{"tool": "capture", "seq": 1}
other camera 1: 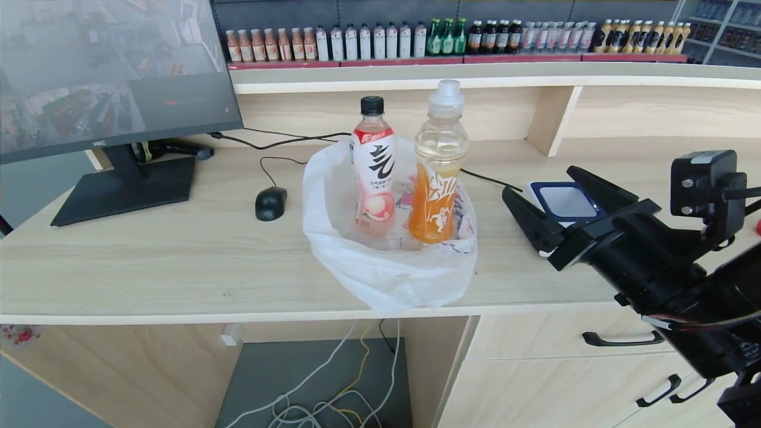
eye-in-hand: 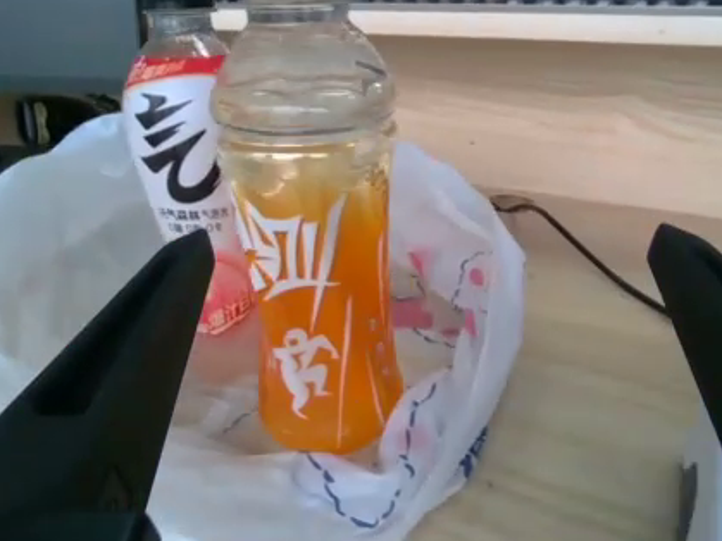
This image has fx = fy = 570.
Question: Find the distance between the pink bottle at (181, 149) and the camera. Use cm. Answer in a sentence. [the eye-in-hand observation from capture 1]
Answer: The range from the camera to the pink bottle at (181, 149) is 25.7cm.

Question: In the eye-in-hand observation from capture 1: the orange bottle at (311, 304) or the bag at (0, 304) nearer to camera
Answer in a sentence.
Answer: Between the bag at (0, 304) and the orange bottle at (311, 304), the nearer to the camera turns out to be the orange bottle.

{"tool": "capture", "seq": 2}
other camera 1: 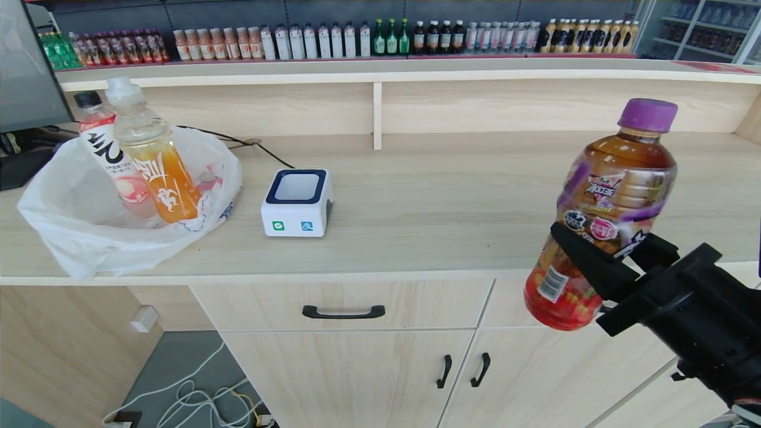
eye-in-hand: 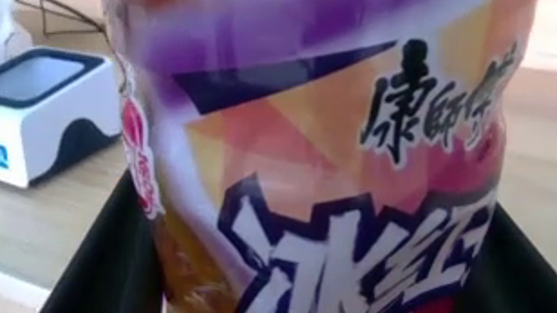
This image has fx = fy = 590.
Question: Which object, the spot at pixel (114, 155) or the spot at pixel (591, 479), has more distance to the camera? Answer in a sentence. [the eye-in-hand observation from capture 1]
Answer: Comparing the spot at pixel (114, 155) with the spot at pixel (591, 479), the object at greater depth is the spot at pixel (114, 155).

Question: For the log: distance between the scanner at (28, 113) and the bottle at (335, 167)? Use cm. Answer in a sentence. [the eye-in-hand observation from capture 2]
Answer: The Euclidean distance from the scanner at (28, 113) to the bottle at (335, 167) measures 37.8cm.

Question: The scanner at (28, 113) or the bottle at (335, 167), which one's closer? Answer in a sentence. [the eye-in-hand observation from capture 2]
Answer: Of the scanner at (28, 113) and the bottle at (335, 167), the one nearer the lens is the bottle.

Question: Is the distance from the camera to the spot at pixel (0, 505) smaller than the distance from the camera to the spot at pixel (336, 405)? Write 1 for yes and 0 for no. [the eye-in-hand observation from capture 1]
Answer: 1

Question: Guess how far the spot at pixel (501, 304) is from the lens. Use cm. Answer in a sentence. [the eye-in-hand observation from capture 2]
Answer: Seen from the camera, the spot at pixel (501, 304) lies at a depth of 8.6cm.

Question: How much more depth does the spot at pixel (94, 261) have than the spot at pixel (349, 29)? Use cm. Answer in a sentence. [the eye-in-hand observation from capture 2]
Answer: The difference in camera distance, the spot at pixel (94, 261) minus the spot at pixel (349, 29), is 2.8cm.

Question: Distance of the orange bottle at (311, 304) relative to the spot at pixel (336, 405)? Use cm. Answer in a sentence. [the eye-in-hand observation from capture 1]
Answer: The Euclidean distance from the spot at pixel (336, 405) to the orange bottle at (311, 304) measures 5.1cm.

